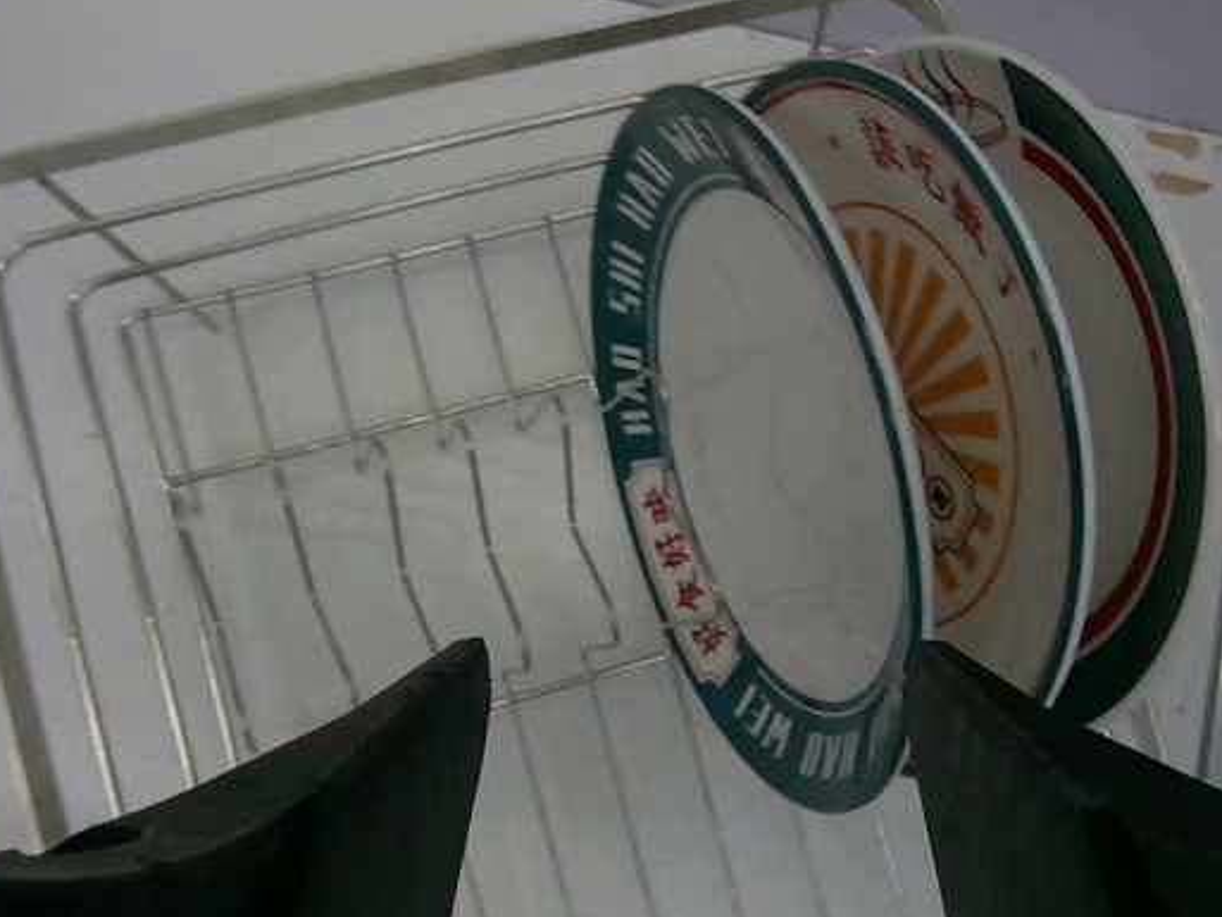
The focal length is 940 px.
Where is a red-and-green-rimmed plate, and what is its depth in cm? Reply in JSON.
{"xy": [1135, 365], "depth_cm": 20.6}
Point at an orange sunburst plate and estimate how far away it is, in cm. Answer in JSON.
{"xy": [968, 391], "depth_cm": 23.0}
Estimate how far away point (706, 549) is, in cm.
32.9
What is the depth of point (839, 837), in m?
0.37
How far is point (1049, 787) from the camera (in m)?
0.09
